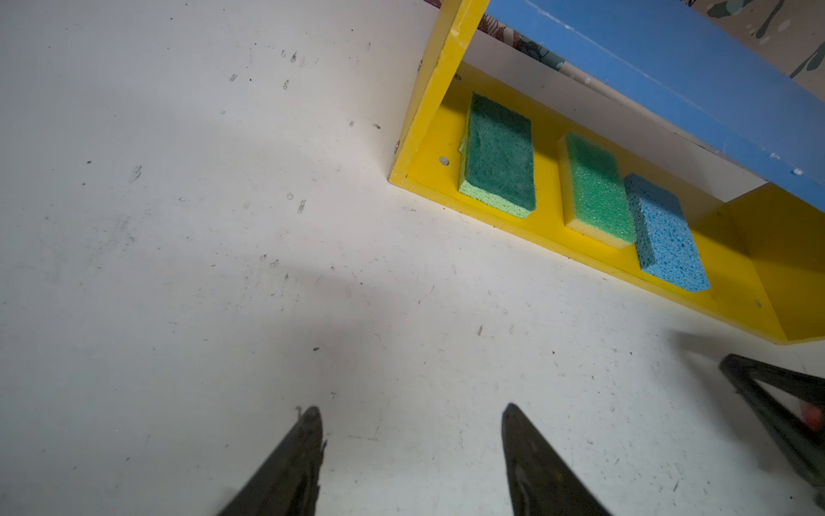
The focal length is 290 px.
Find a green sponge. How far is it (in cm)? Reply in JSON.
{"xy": [496, 144], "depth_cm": 27.0}
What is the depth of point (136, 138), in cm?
19.0
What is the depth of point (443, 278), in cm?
22.7
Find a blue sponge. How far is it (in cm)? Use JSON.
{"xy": [666, 246], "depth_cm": 30.8}
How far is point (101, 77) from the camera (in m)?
0.200
